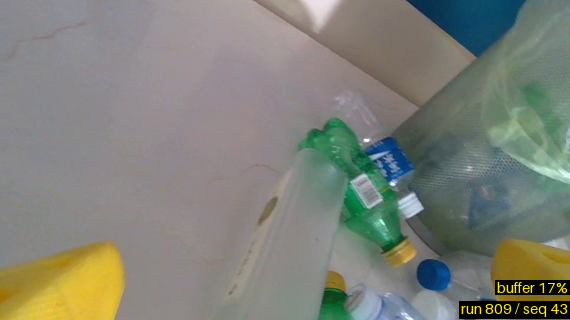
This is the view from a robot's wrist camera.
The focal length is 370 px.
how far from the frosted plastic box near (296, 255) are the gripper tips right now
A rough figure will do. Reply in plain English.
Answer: About 7 in.
